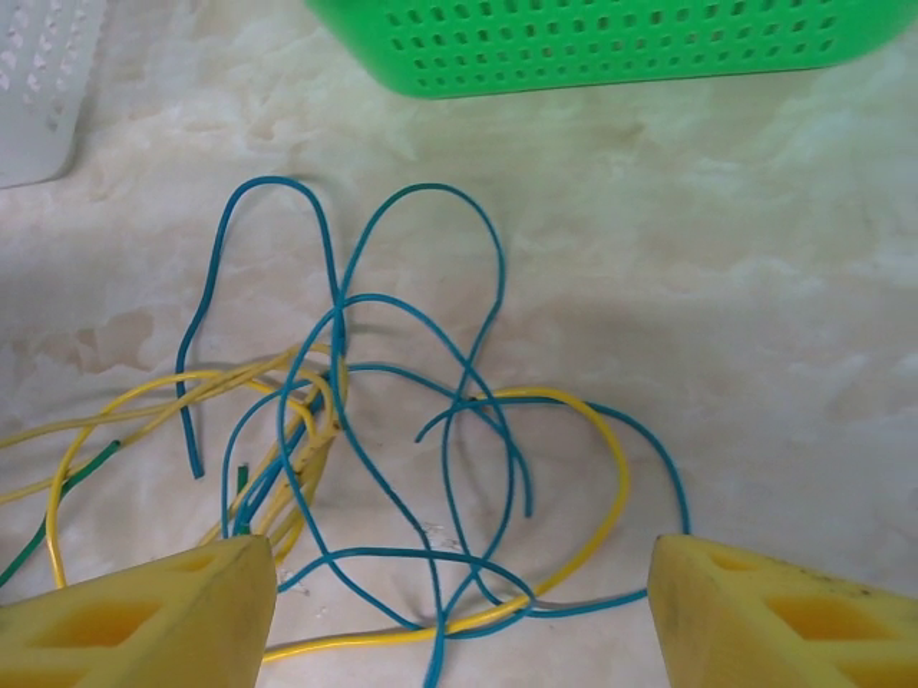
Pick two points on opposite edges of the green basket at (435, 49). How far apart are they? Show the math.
Physical span: about 16.6 cm
Edges: (350, 48), (871, 48)
Span in the image = 871 - 350 = 521 px
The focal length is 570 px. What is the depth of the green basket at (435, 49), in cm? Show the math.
Distance from the camera = focal length * physical span / span in the image = 570 * 16.6 / 521 = 18.2 cm
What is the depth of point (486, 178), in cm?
21.0
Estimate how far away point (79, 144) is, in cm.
27.6
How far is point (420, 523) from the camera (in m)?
0.18
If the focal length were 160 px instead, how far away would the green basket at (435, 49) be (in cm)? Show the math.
Distance from the camera = focal length * physical span / span in the image = 160 * 16.6 / 521 = 5.1 cm
